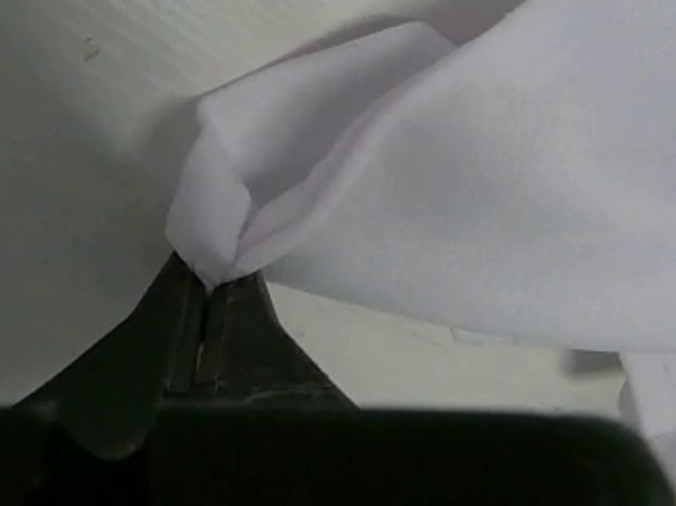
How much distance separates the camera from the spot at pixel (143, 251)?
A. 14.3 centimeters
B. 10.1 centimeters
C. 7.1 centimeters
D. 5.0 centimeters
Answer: A. 14.3 centimeters
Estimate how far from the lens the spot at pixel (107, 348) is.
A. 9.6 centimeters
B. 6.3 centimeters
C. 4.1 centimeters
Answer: A. 9.6 centimeters
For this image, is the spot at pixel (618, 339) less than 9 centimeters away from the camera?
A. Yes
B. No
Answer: B. No
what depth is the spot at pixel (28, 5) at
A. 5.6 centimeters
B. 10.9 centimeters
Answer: B. 10.9 centimeters
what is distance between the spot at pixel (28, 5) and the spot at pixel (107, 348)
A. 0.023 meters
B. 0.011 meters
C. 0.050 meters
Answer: C. 0.050 meters
